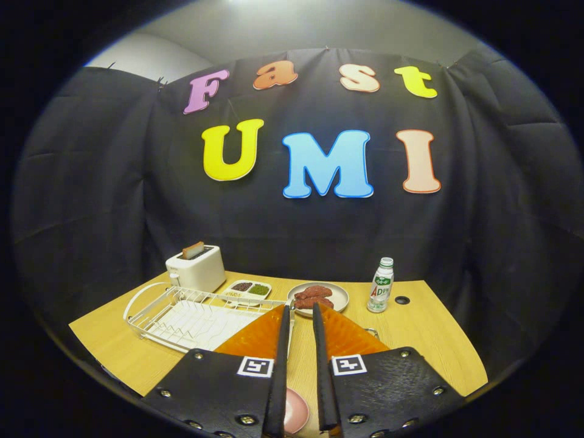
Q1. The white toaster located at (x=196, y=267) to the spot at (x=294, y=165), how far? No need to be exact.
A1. Best guess: 556 mm.

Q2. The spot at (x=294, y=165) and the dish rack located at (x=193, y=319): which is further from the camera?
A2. Probably the spot at (x=294, y=165).

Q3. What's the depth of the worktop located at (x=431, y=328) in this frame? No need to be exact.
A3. That's 362 mm.

